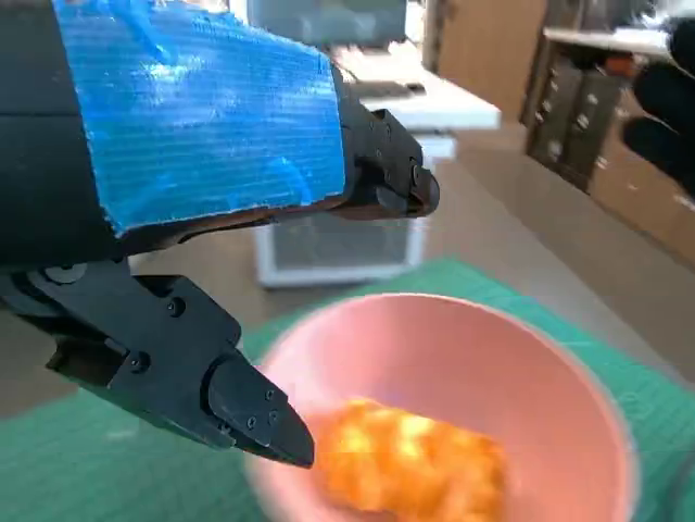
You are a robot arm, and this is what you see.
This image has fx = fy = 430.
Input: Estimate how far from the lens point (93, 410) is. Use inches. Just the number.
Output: 13.2
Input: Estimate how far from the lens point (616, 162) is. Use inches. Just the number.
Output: 88.2
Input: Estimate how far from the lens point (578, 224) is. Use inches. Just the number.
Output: 90.7
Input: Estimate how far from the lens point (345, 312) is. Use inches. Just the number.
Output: 12.0
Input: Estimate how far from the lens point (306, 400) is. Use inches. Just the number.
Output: 10.5
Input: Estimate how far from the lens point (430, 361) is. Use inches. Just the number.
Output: 13.0
